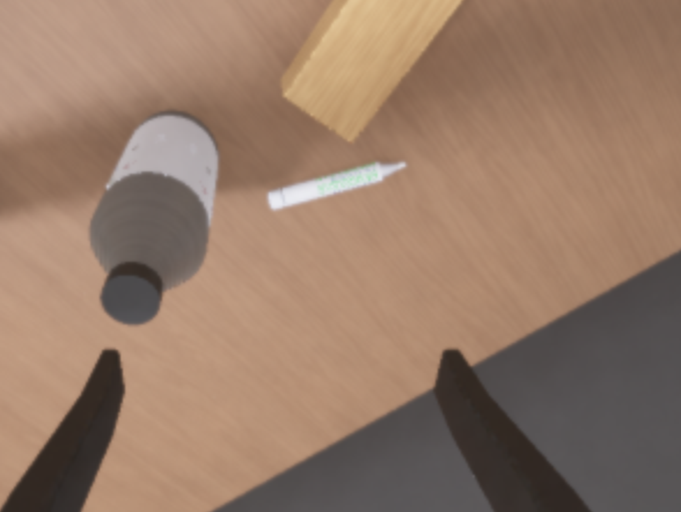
Query: Give the 3D distance separating the marker @ (332, 184) and the spot at (255, 439). Use mm. Just the number.
Result: 307
Query: I'd like the distance from the camera to the block @ (374, 31). Use mm. Just the number.
Result: 388
Query: I want to know how far the marker @ (332, 184) is from the camera. Use mm. Just the number.
Result: 470
Query: I need to know: is the spot at (17, 205) over 700 millimetres from the camera?
Result: Nope
Query: Work out whether the bottle @ (156, 214) or the spot at (184, 508) is the more distant one.
Result: spot at (184, 508)
